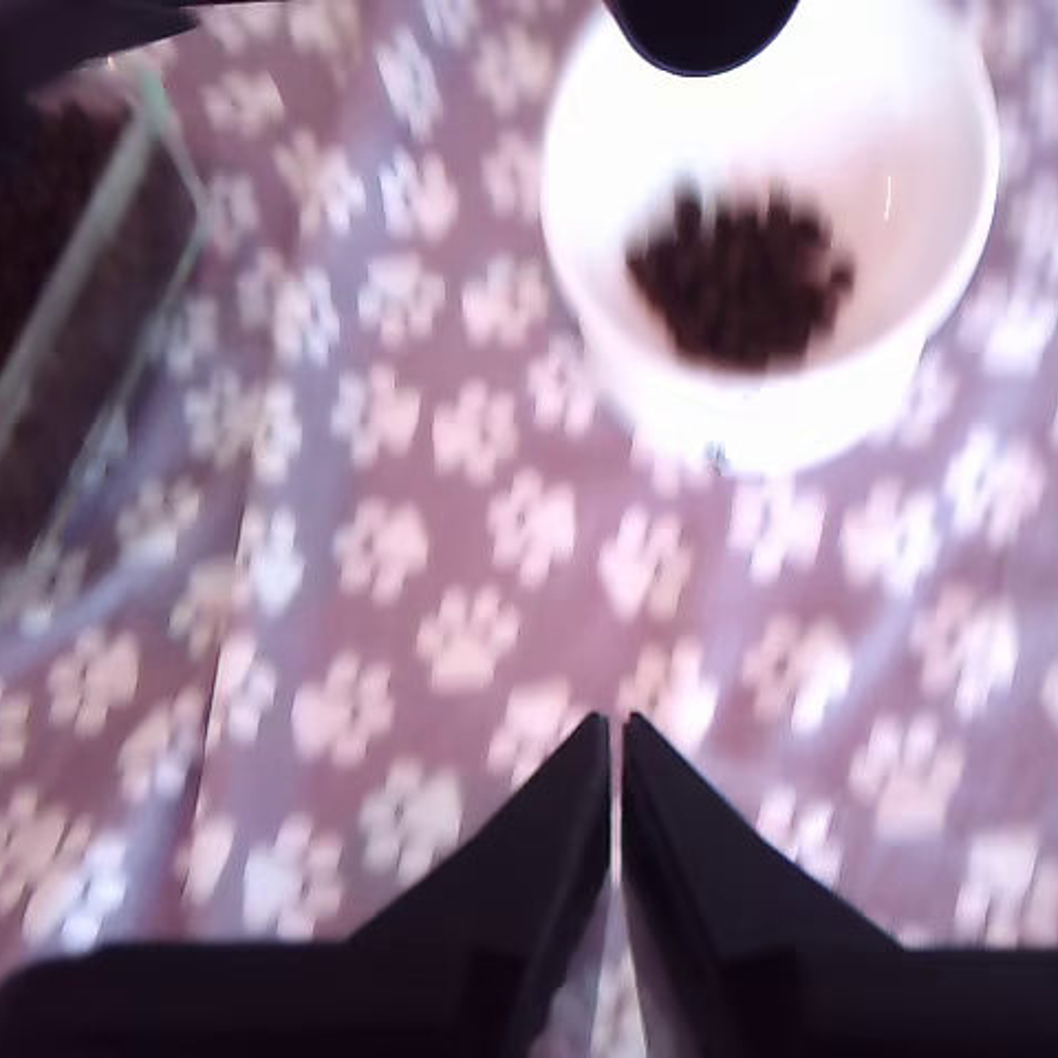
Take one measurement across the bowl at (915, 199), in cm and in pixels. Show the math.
Real size ≈ 12.5 cm
Edges: (545, 238), (986, 238)
Apparent size = 986 − 545 = 441 px
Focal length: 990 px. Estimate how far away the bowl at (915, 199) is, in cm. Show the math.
Depth = focal length × real size / apparent size = 990 × 12.5 / 441 = 28.1 cm
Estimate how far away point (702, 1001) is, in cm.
7.9
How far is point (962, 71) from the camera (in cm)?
28.0
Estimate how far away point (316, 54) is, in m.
0.412
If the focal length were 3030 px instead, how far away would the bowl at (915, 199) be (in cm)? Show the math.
Depth = focal length × real size / apparent size = 3030 × 12.5 / 441 = 85.9 cm
